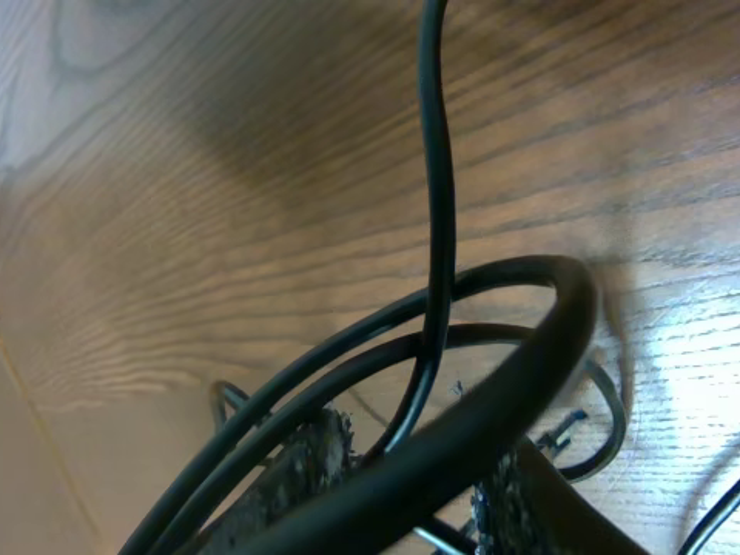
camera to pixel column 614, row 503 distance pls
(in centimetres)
about 19.8 cm
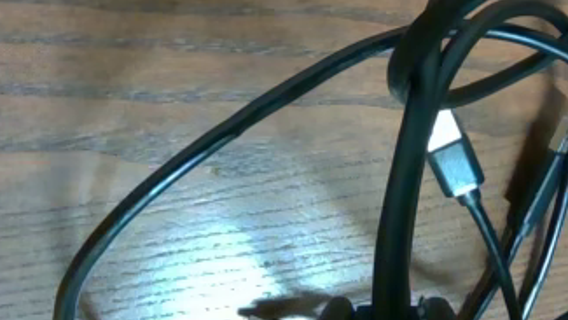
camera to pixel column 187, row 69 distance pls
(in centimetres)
about 16.5 cm
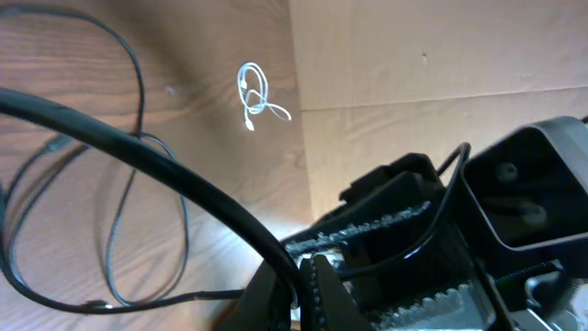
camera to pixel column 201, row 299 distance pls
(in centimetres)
about 51.0 cm
